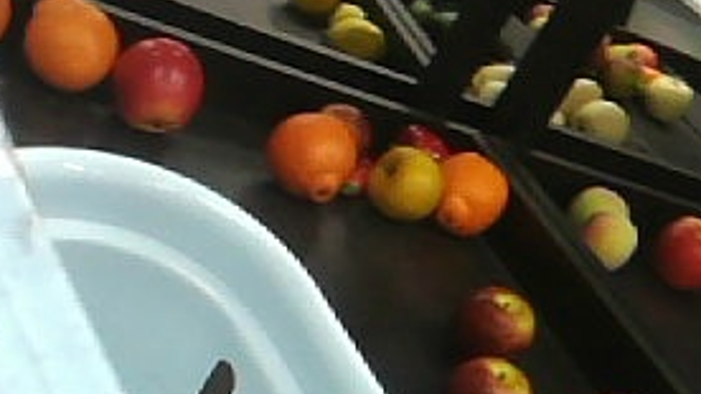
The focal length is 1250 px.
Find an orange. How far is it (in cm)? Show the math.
Position in the image: (74, 41)
Edges: (27, 21), (114, 64)
Size in the image = sqrt((114 - 27)^2 + (64 - 21)^2) = 97 px
True size ≈ 9.0 cm
Depth = focal length * true size / size in the image = 1250 * 9.0 / 97 = 116.0 cm
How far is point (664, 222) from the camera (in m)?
1.627
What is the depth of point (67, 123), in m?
1.187
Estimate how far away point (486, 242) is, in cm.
140.6
